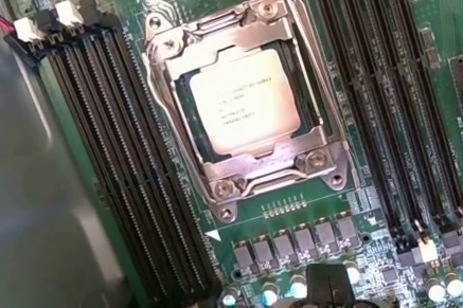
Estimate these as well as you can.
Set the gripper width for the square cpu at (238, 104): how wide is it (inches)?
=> ~1.7 in
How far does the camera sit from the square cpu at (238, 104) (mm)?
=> ~186 mm
